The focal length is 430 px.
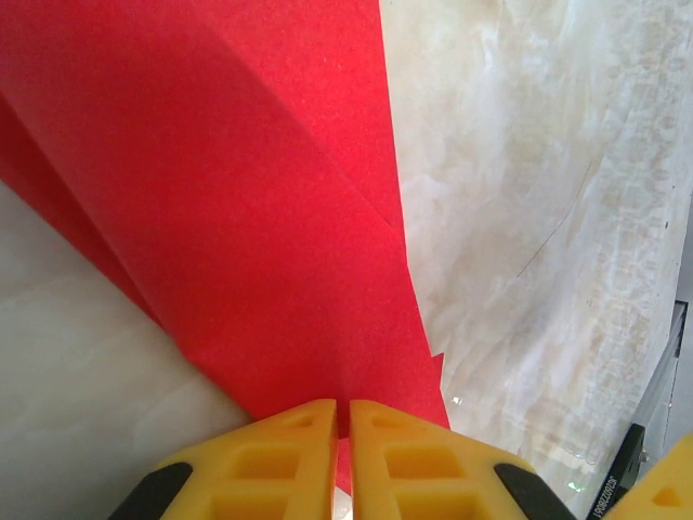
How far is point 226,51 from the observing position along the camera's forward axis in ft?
0.21

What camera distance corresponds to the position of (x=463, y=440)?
0.07 meters

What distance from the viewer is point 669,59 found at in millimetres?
256

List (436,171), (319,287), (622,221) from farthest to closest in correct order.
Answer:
(622,221) → (436,171) → (319,287)

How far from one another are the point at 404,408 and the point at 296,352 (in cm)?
4.2

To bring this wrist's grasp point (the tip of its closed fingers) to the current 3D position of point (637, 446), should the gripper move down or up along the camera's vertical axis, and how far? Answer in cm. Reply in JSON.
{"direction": "down", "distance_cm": 13.6}

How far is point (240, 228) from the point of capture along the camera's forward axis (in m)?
0.07

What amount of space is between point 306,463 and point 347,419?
1.00 inches

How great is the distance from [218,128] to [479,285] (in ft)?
0.33

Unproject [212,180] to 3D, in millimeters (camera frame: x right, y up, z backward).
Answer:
(-20, 13, -66)

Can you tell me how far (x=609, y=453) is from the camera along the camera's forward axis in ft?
1.16

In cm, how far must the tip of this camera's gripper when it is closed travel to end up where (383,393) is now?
1.4

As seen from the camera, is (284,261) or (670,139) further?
(670,139)

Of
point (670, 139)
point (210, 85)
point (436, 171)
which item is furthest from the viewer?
point (670, 139)

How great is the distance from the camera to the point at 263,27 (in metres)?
0.07

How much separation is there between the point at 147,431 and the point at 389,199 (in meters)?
0.07

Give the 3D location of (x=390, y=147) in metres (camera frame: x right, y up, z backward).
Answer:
(0.011, 0.025, -0.093)

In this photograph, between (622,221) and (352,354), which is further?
(622,221)

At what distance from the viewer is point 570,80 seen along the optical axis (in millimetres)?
158

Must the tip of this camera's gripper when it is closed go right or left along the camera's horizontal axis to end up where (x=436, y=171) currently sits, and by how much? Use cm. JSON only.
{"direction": "right", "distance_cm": 2.4}

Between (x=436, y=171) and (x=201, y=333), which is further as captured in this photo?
(x=436, y=171)

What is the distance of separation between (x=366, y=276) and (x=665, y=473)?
7.8 cm

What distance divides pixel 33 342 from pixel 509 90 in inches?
5.21

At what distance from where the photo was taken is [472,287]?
0.13 metres

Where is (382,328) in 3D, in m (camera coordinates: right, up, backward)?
(0.010, -0.015, -0.100)

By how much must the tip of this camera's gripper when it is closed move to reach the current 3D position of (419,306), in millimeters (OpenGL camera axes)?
(21, 23, -20)

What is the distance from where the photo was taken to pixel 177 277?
0.07m
